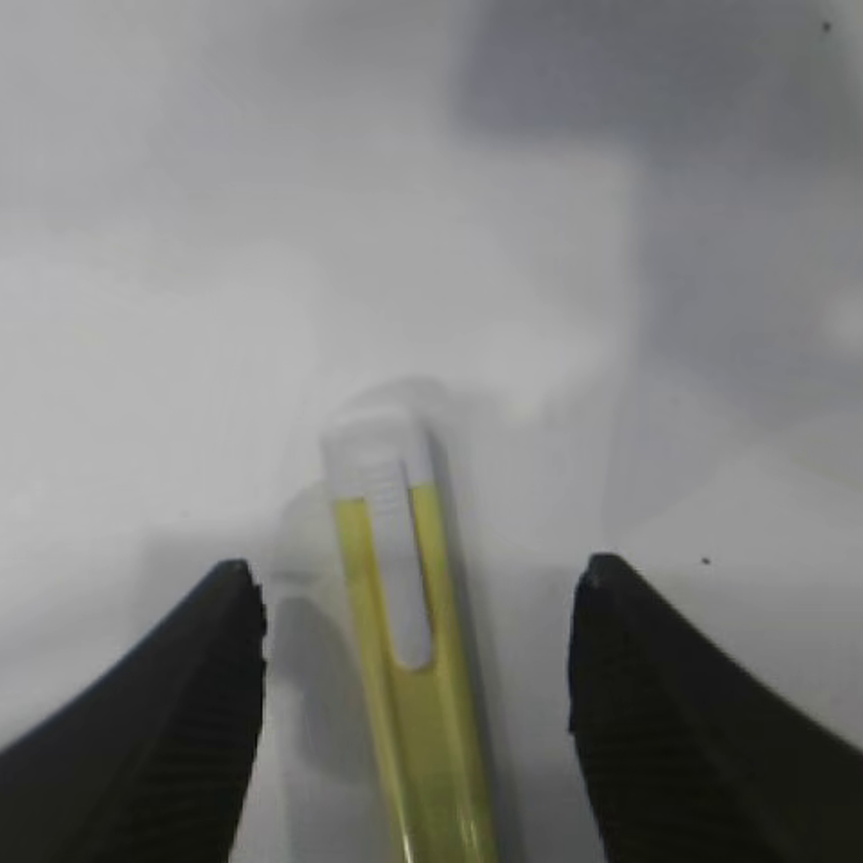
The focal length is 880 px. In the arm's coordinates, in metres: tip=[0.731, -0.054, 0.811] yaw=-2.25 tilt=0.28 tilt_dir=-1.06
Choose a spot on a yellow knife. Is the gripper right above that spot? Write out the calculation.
Yellow knife: at (416, 667)
Spot straight below the gripper: (407, 565)
Gap right in the picture ≈ 0.001 m
Gap up in the picture ≈ -0.014 m
Picture right, in the arm's axes = (cos(yaw), sin(yaw)) = (cos(-2.25), sin(-2.25)) = (-0.628, -0.778)
Picture up, in the arm's axes = (-sin(yaw), cos(yaw)) = (0.778, -0.628)
Move = gap right * picture right + gap up * picture up = 0.001 * (-0.628, -0.778) + (-0.014) * (0.778, -0.628) = (-0.012, 0.008) m
Goal = tip + move = (0.731, -0.054) + (-0.012, 0.008) = (0.719, -0.046) m
Distance to move = sqrt((-0.012)^2 + 0.008^2) = 0.014 m
Lined up (within 0.02 m)? 0.014 < 0.02, so yes
